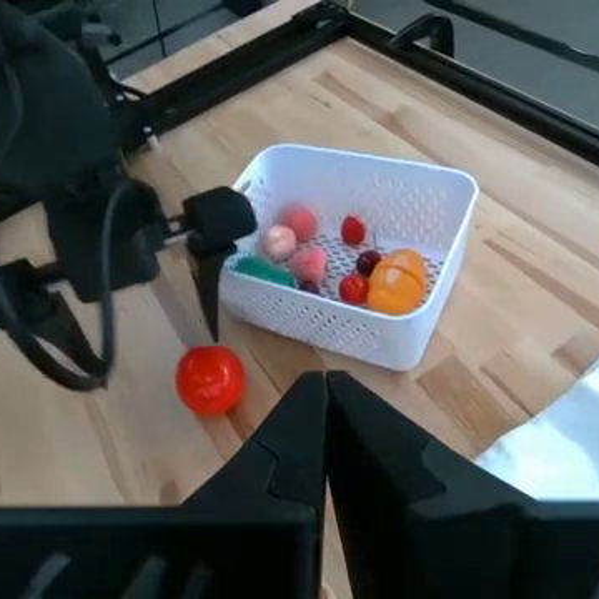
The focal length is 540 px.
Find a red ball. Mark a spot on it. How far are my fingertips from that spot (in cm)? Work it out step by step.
Where the fingertips would meet: at (331, 392), depth ≈ 10.9 cm
Red ball: at (210, 373), depth ≈ 40.6 cm
Forward = object depth − fingertip depth = 40.6 − 10.9 = 29.7 cm
Right of the fingertips ≈ -6.2 cm
Down from the fingertips ≈ 3.6 cm
Total distance = √(forward² + right² + down²) = √(29.7² + (-6.2)² + 3.6²) = 30.6 cm
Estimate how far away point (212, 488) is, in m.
0.06
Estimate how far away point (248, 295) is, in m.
0.42
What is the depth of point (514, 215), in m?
0.49
